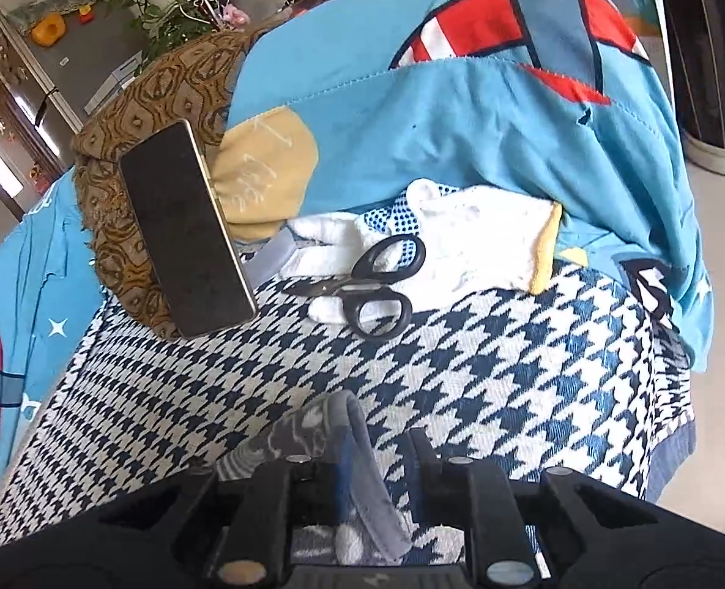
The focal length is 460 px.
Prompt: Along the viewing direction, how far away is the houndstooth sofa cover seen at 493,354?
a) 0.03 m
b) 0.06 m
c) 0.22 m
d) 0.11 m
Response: c

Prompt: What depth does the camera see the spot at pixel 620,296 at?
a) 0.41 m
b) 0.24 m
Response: b

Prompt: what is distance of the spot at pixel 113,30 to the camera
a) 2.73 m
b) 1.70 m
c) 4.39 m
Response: b

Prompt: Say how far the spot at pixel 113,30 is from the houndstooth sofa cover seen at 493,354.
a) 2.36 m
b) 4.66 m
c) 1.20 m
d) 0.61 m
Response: a

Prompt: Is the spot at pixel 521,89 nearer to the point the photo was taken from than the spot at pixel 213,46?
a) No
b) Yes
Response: b

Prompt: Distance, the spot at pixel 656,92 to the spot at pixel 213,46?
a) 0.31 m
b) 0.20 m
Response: a

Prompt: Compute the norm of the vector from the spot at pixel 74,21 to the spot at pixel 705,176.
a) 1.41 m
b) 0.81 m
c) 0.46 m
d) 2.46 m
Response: d

